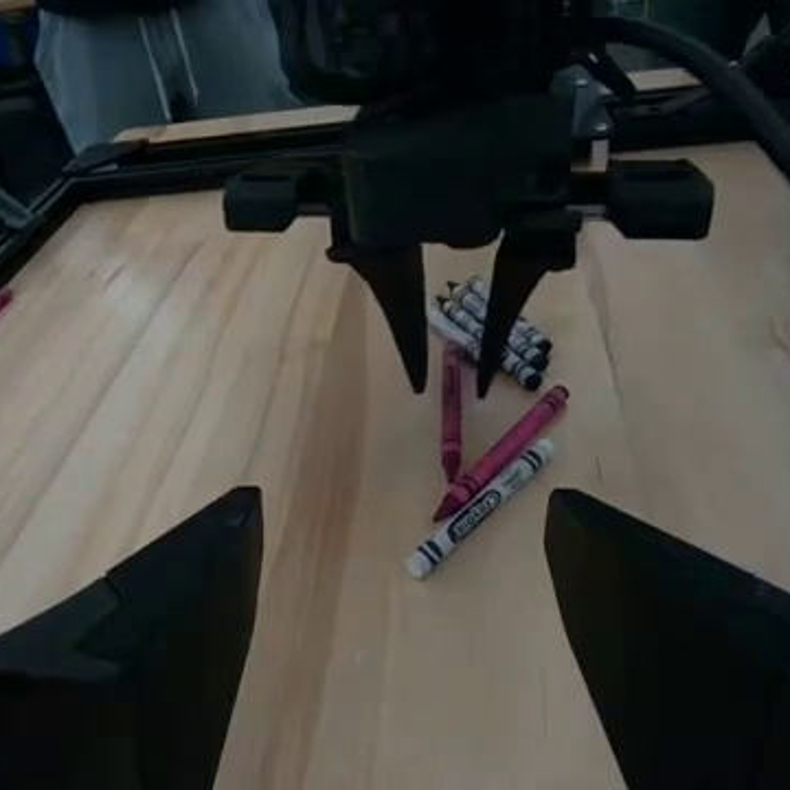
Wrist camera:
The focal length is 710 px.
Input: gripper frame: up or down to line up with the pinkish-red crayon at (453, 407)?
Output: Down
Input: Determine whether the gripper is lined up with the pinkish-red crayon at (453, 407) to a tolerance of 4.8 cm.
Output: No
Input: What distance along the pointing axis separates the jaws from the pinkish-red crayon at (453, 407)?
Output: 20.2 cm
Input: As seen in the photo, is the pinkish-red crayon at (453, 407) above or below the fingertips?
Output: Above
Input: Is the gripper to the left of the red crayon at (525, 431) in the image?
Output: Yes
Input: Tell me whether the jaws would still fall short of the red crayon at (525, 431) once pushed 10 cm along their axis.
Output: Yes
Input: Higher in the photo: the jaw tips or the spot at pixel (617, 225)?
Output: The spot at pixel (617, 225)
